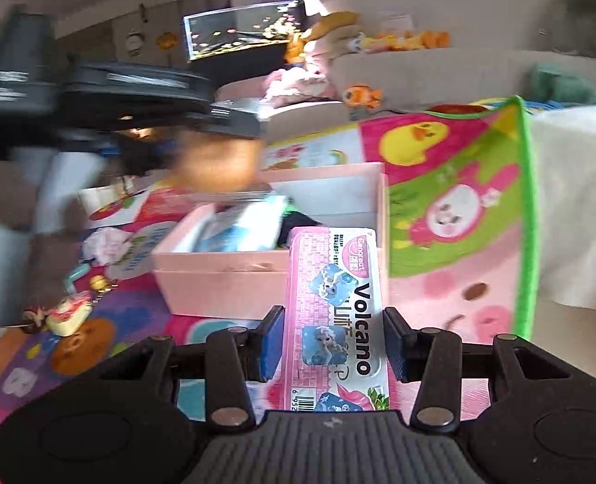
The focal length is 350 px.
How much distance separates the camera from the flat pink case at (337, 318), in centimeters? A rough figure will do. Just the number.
13
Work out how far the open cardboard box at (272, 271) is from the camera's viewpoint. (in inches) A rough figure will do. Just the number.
10
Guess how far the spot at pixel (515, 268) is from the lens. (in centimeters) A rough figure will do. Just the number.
24
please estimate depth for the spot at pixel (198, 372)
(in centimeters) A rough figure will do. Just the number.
9
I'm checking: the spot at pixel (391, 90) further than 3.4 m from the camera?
No
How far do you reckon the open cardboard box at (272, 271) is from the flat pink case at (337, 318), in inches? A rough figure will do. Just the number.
5
